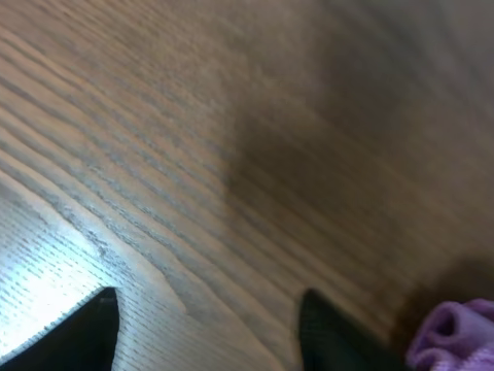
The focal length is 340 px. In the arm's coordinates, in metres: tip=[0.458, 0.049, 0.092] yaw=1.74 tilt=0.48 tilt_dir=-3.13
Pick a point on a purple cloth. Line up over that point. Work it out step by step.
Purple cloth: at (473, 338)
Spot straight below the gripper: (189, 247)
Offset right in the image: about 0.144 m
Offset up in the image: about -0.040 m
Image right, in the arm's axes = (cos(yaw), sin(yaw)) = (cos(1.74), sin(1.74)) = (-0.168, 0.986)
Image up, in the arm's axes = (-sin(yaw), cos(yaw)) = (-0.986, -0.168)
Move = offset right * image right + offset up * image up = 0.144 * (-0.168, 0.986) + (-0.040) * (-0.986, -0.168) = (0.015, 0.149) m
Goal = tip + move = (0.458, 0.049) + (0.015, 0.149) = (0.473, 0.198) m
Distance to move = sqrt(0.015^2 + 0.149^2) = 0.150 m
Lined up before moving (within 0.02 m)? 0.150 >= 0.02, so no
